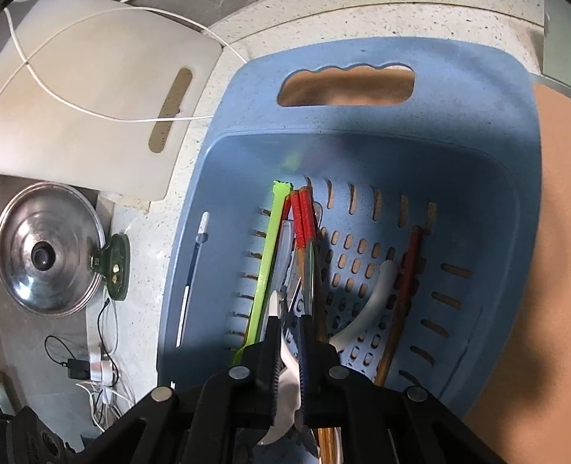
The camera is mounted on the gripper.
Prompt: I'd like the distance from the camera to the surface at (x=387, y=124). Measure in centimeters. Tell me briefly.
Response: From where the picture was taken, the surface at (x=387, y=124) is about 8.7 centimeters away.

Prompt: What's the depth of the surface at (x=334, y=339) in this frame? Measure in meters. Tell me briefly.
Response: The surface at (x=334, y=339) appears at a camera distance of 0.146 meters.

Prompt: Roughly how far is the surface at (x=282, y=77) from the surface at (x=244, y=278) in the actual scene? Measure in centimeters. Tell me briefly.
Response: The real-world distance between the surface at (x=282, y=77) and the surface at (x=244, y=278) is approximately 15.0 centimeters.

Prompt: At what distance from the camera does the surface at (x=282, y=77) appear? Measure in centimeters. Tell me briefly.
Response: The surface at (x=282, y=77) sits 12.7 centimeters from the camera.

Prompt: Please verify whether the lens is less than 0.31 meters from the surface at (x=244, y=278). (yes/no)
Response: Yes

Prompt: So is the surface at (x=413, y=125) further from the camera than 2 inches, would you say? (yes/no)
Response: Yes

